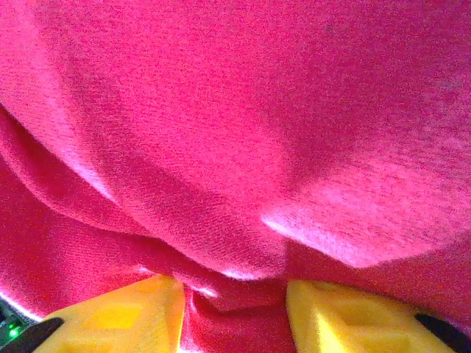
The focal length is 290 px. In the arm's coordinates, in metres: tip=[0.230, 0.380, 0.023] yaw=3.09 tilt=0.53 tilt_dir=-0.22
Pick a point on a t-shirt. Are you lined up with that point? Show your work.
T-shirt: at (221, 132)
Where the gripper would land: (236, 286)
Offset right in the picture: about 0.004 m
Offset up in the picture: about 0.052 m
Picture right, in the arm's axes = (cos(yaw), sin(yaw)) = (cos(3.09), sin(3.09)) = (-0.999, 0.052)
Picture up, in the arm's axes = (-sin(yaw), cos(yaw)) = (-0.052, -0.999)
Move = offset right * picture right + offset up * picture up = 0.004 * (-0.999, 0.052) + 0.052 * (-0.052, -0.999) = (-0.007, -0.052) m
Goal = tip + move = (0.230, 0.380) + (-0.007, -0.052) = (0.223, 0.328) m
Distance to move = sqrt((-0.007)^2 + (-0.052)^2) = 0.052 m
Lined up (within 0.02 m)? 0.052 >= 0.02, so no
